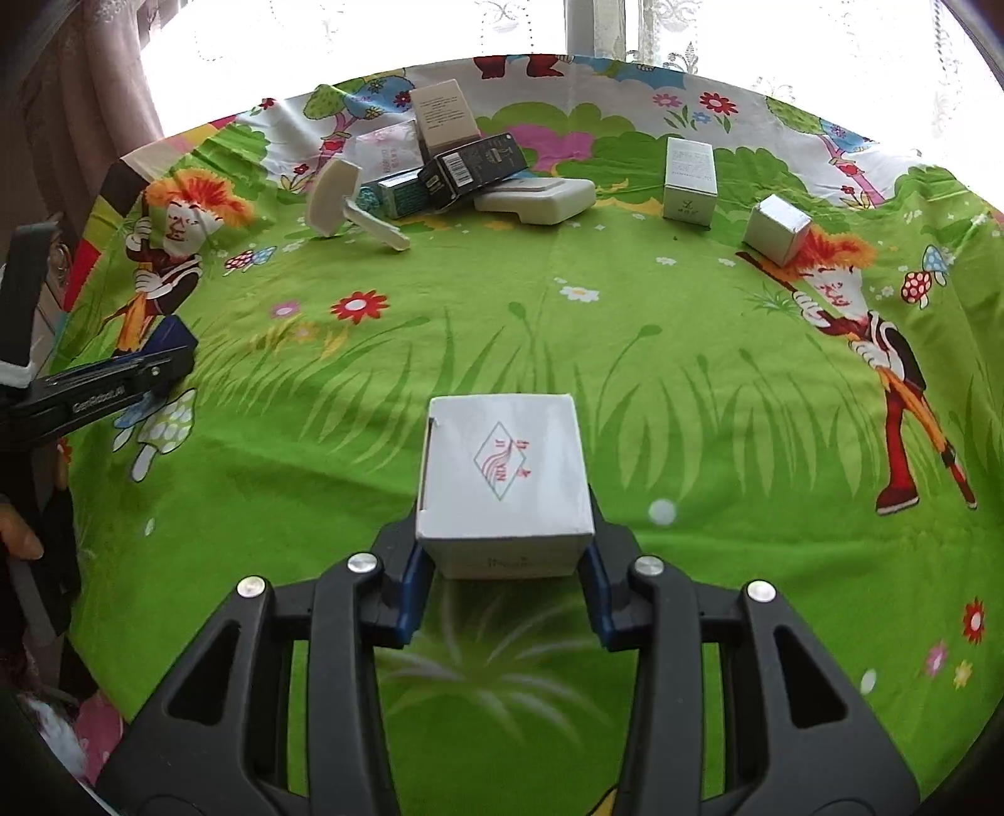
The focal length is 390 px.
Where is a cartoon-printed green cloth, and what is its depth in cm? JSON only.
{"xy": [800, 426], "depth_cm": 13.9}
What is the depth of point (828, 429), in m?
0.136
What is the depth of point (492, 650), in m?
0.098
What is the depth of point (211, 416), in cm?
16.2
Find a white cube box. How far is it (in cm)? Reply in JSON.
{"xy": [503, 491], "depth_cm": 8.9}
